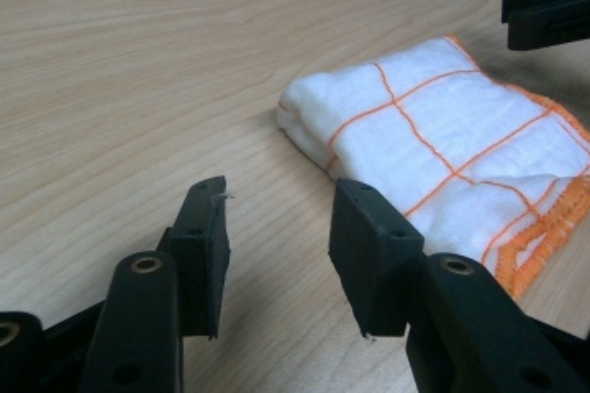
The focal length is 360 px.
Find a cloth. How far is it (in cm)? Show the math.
Pixel: (467, 148)
Edges: (353, 66), (566, 237)
Size in the image = √((566 − 353)² + (237 − 66)²) = 273 px
Real size ≈ 12.7 cm
Depth = focal length × real size / size in the image = 360 × 12.7 / 273 = 16.7 cm
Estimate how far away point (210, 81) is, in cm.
18.9
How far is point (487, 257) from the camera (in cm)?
13.2
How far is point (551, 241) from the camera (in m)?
0.162
